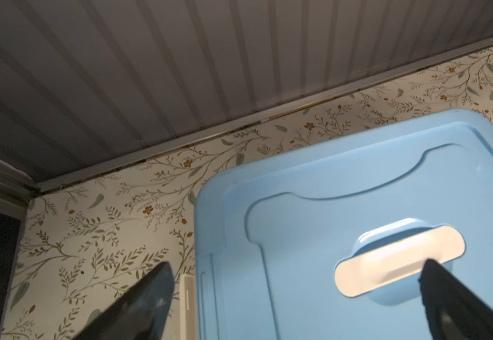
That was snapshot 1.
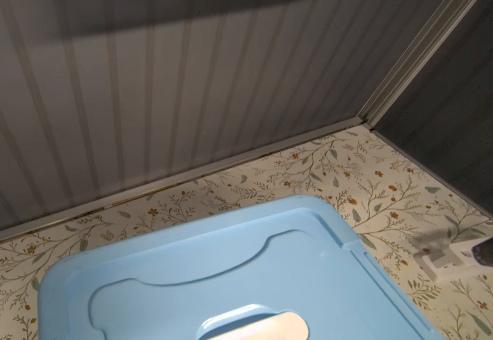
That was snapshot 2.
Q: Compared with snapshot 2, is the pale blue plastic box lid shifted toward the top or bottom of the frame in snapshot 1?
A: top
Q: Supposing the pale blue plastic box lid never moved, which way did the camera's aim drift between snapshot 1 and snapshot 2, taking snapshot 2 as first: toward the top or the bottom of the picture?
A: the bottom
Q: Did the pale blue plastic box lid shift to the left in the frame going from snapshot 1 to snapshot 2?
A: yes
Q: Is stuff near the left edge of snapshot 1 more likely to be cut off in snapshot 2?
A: yes
